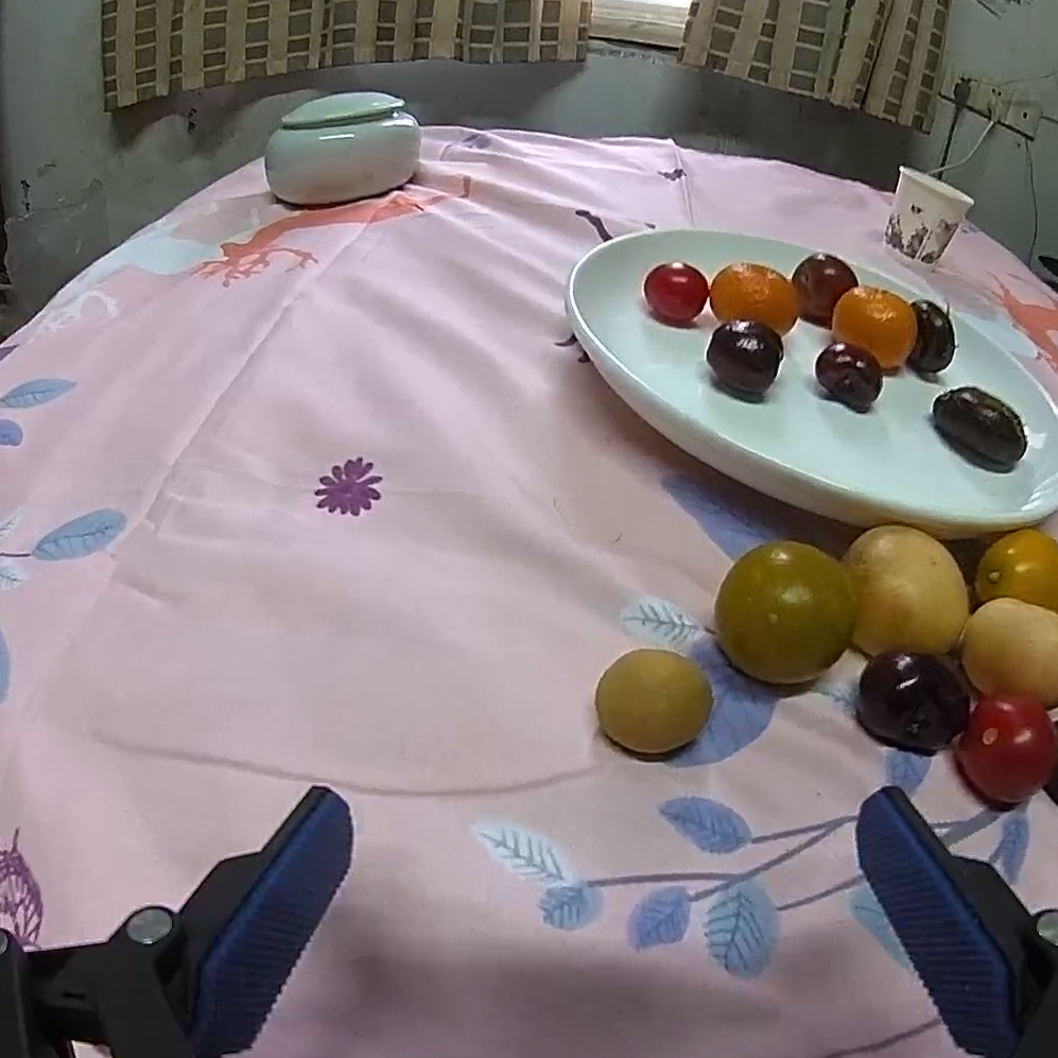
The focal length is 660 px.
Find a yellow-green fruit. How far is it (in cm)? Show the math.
Pixel: (652, 697)
Edges: (595, 702), (711, 702)
Apparent size = 711 − 595 = 116 px
Actual size ≈ 2.8 cm
Distance from the camera = focal length × actual size ÷ apparent size = 660 × 2.8 ÷ 116 = 15.9 cm
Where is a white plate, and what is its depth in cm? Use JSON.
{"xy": [876, 444], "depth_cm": 26.4}
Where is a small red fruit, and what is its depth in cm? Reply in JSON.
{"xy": [1005, 756], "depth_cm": 14.9}
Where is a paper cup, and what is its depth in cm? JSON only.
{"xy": [929, 209], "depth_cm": 42.8}
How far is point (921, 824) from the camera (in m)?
0.094
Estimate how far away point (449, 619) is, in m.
0.183
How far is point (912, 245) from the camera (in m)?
0.461
